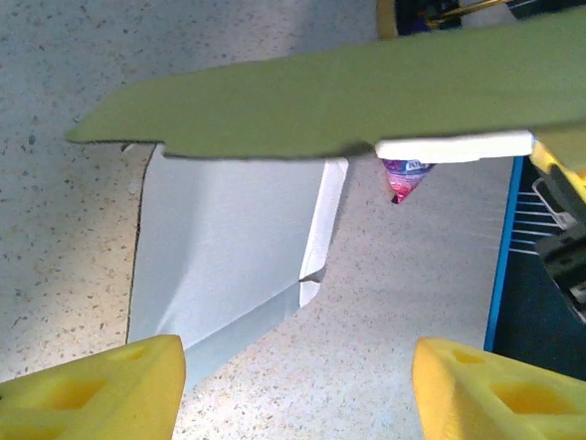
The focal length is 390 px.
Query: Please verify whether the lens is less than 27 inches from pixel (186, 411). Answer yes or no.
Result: Yes.
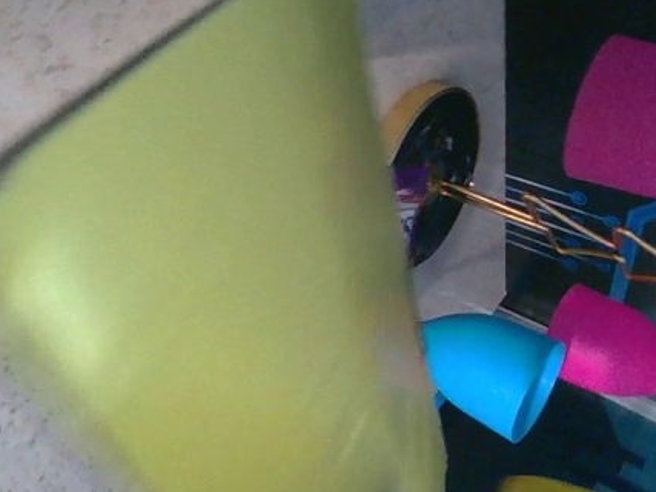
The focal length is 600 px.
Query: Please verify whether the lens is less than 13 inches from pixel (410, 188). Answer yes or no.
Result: No.
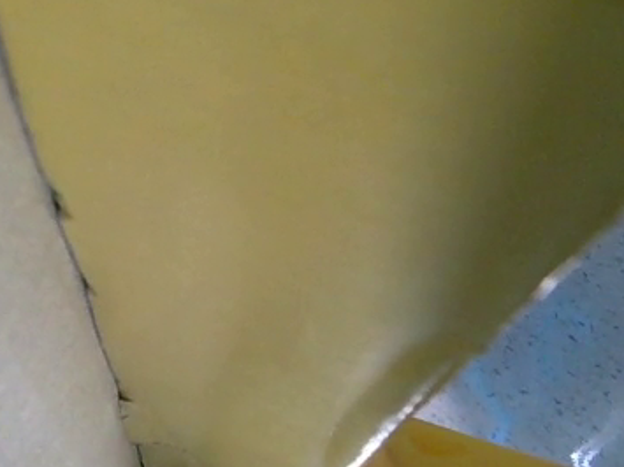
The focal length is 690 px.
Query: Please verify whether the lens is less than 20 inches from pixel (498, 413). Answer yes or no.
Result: Yes.
